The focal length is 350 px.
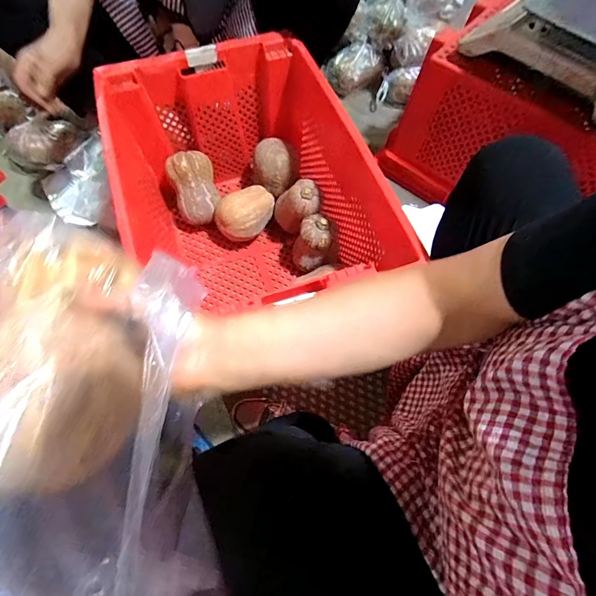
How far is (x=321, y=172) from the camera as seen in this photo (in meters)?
0.82

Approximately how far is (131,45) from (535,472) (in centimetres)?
106.5

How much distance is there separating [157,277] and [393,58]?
1.15 m

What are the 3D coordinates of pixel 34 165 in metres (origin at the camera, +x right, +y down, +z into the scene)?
(-0.704, -0.354, 0.929)

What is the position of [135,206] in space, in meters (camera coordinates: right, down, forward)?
(-0.359, -0.202, 0.766)

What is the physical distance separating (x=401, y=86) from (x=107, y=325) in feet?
3.81

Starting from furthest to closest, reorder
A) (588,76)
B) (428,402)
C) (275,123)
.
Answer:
(275,123) → (588,76) → (428,402)

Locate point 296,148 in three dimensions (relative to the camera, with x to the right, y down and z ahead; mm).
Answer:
(-5, -387, 897)

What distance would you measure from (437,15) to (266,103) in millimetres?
569

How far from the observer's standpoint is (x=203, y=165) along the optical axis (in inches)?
32.98

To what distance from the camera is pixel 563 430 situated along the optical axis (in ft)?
0.72

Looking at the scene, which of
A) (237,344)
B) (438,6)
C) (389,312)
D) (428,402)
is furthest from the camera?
(438,6)

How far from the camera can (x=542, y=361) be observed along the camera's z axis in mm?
220

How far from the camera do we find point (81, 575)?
18.3cm

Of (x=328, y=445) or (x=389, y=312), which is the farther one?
(x=328, y=445)

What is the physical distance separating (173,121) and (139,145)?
0.326ft

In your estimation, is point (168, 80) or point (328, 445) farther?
point (168, 80)

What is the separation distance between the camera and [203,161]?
84.0 centimetres

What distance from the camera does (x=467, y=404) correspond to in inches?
11.04

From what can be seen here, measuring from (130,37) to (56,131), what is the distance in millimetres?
325

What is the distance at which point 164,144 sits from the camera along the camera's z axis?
33.23 inches

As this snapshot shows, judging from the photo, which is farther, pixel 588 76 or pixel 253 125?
pixel 253 125

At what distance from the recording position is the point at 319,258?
798mm
